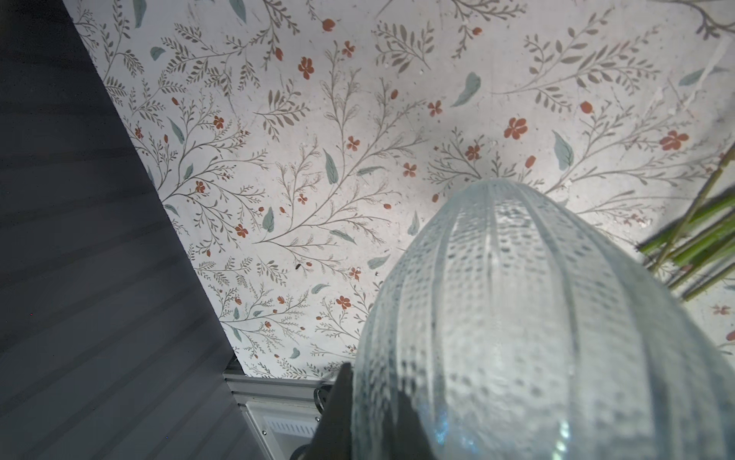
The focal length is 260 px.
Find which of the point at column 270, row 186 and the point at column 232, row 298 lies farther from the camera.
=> the point at column 232, row 298
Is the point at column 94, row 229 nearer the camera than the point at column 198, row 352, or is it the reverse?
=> the point at column 94, row 229
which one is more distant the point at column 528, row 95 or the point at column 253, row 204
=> the point at column 253, row 204
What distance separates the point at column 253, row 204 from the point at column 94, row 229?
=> ~23.1 cm
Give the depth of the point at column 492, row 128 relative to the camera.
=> ~21.9 cm
